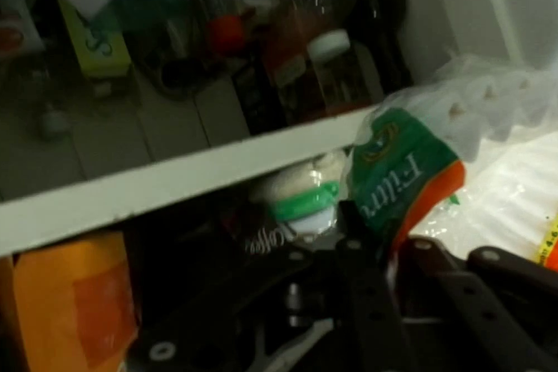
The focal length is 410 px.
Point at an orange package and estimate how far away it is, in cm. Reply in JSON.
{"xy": [61, 292], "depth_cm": 19.4}
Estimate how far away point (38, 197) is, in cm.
18.5
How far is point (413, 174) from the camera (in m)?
0.13
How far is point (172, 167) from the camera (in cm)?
22.1
